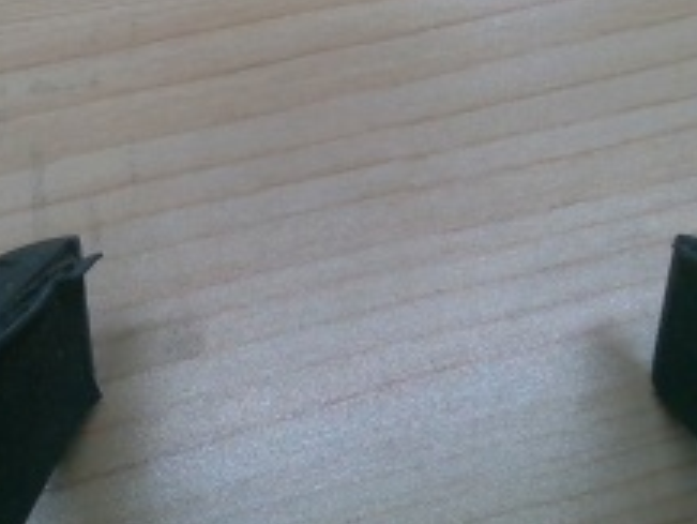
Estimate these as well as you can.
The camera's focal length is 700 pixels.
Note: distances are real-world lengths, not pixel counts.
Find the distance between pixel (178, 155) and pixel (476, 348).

approx. 0.060 metres

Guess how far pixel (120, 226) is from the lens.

approx. 0.115 metres

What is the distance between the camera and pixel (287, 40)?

approx. 0.133 metres

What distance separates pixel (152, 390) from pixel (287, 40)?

approx. 0.071 metres

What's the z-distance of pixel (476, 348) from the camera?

approx. 0.111 metres

